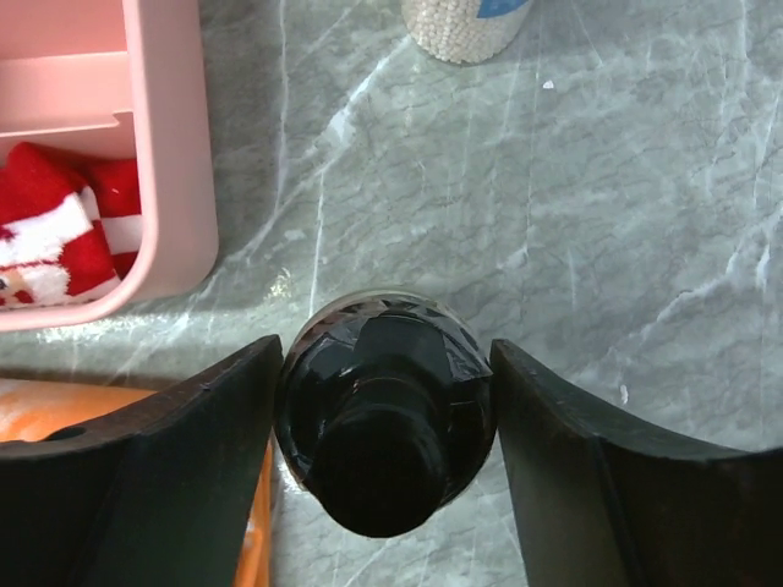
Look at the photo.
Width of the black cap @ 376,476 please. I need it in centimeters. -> 2.6 cm
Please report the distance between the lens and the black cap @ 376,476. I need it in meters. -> 0.092 m
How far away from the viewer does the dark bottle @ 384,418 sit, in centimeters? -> 9.5 cm
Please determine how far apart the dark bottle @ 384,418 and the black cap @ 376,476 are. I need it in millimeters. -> 11 mm
